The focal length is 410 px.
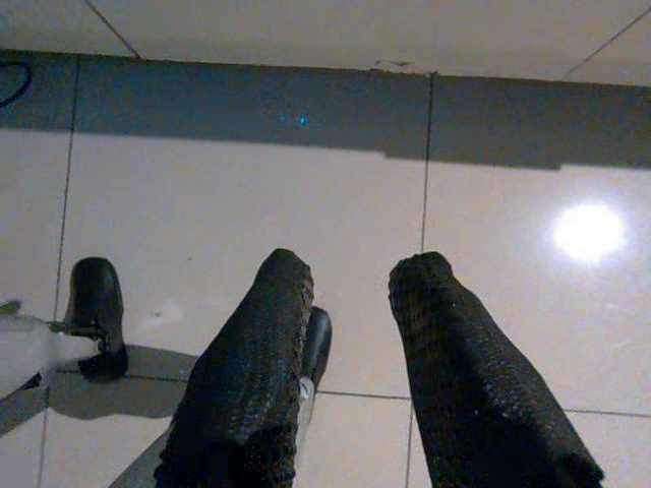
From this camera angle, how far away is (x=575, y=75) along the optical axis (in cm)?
58.3

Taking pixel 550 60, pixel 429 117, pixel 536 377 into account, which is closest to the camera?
pixel 536 377

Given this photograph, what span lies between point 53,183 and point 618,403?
36.67 inches

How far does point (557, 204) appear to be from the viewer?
0.622 m

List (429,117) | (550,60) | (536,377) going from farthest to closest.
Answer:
(429,117), (550,60), (536,377)

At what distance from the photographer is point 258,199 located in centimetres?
63.4

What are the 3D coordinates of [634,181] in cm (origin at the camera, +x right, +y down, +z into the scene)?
(47.6, -8.8, 62.1)

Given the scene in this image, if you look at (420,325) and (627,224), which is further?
(627,224)

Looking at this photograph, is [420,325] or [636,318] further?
[636,318]

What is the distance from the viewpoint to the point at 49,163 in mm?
640

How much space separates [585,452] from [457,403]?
0.057ft

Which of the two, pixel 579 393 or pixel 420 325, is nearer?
pixel 420 325

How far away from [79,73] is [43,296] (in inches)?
14.06

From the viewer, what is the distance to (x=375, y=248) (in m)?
0.624

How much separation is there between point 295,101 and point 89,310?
45.2cm

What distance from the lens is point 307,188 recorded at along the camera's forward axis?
0.631 meters

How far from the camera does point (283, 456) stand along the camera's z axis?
0.199ft

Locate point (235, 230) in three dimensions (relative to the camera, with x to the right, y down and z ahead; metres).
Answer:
(-0.139, -0.013, 0.632)

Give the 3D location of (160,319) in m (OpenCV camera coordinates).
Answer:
(-0.250, 0.123, 0.615)

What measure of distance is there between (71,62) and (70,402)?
0.541 metres

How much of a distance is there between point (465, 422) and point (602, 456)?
0.749 meters

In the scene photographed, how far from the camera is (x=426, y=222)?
624mm

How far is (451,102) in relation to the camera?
62.6 centimetres
